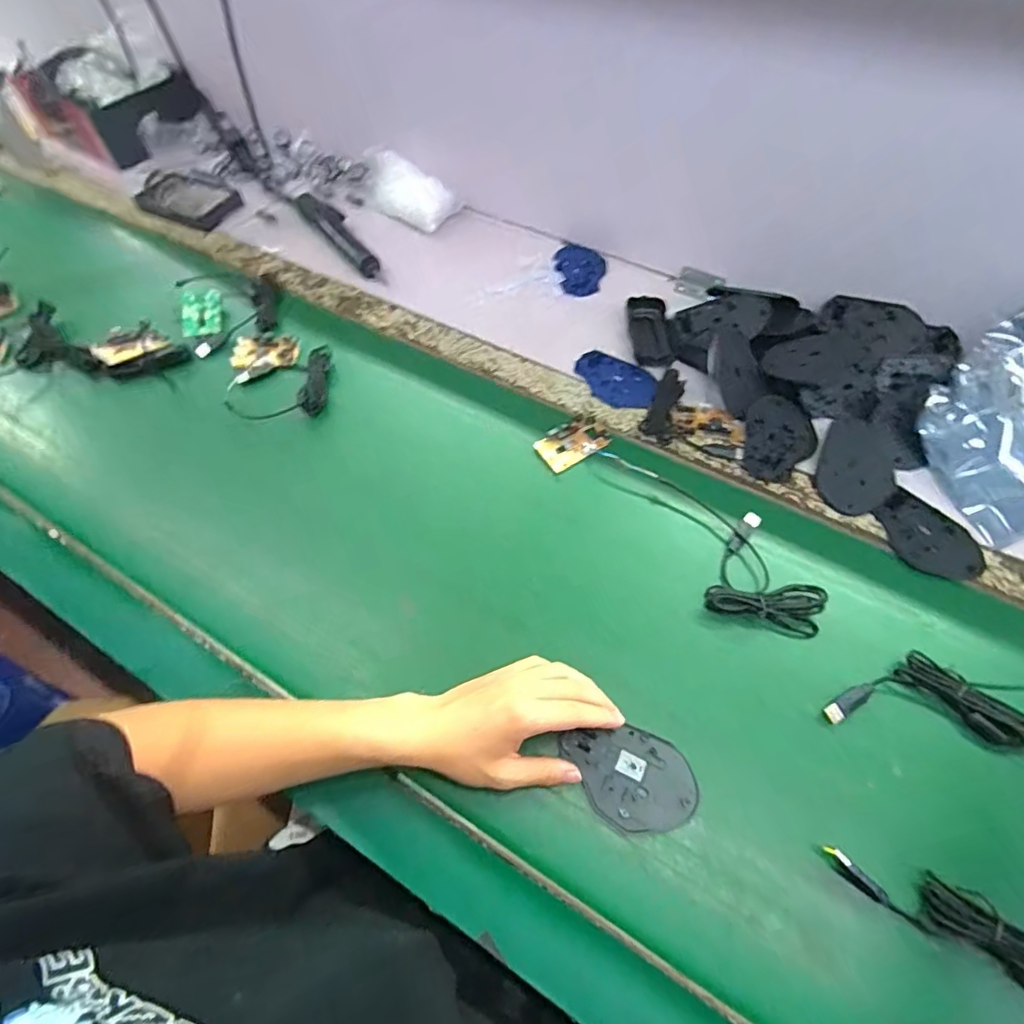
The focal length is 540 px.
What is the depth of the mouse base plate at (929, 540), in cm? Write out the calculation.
Edges: (878, 508), (980, 575)
True size ≈ 11.9 cm
Size in the image = √((980 - 878)² + (575 - 508)²) = 122 px
Distance = focal length · true size / size in the image = 540 · 11.9 / 122 = 52.7 cm
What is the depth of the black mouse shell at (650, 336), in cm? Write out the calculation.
Edges: (642, 296), (655, 368)
True size ≈ 9.3 cm
Size in the image = √((655 - 642)² + (368 - 296)²) = 73 px
Distance = focal length · true size / size in the image = 540 · 9.3 / 73 = 68.8 cm
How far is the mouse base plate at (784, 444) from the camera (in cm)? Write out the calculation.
Edges: (777, 395), (777, 483)
True size ≈ 9.5 cm
Size in the image = 483 - 395 = 88 px
Distance = focal length · true size / size in the image = 540 · 9.5 / 88 = 58.3 cm
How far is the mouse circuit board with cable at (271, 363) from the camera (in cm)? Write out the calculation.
Edges: (227, 386), (331, 386)
True size ≈ 12.3 cm
Size in the image = 331 - 227 = 104 px
Distance = focal length · true size / size in the image = 540 · 12.3 / 104 = 63.9 cm
